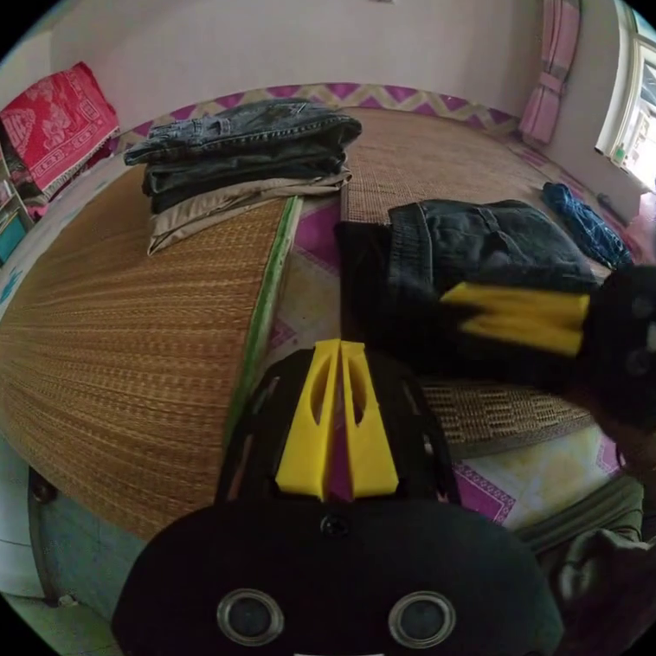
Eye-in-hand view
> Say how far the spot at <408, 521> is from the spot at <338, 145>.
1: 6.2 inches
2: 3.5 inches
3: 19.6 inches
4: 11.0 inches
3
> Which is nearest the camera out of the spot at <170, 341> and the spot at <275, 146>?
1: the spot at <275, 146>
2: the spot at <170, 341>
2
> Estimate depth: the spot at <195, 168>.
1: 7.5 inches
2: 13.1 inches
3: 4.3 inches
2
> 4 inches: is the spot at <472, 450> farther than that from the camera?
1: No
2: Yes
2
